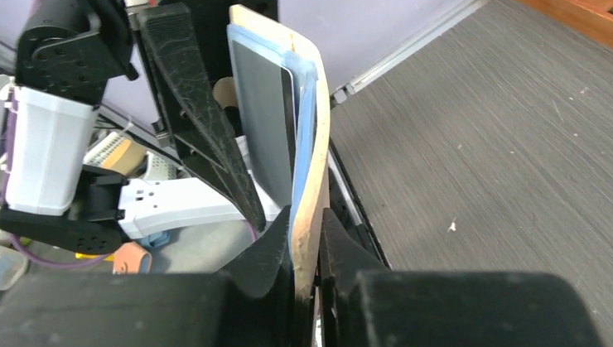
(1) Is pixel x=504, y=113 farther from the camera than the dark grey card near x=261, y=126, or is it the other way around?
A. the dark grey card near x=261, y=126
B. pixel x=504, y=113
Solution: B.
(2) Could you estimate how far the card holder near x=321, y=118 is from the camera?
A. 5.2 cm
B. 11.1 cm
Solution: B.
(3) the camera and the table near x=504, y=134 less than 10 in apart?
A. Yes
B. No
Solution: B.
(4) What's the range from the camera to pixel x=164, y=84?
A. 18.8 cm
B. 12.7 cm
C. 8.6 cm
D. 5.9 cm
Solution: A.
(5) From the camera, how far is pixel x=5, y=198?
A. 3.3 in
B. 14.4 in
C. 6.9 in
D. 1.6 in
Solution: B.
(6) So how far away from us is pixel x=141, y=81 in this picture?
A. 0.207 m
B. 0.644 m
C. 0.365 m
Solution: B.
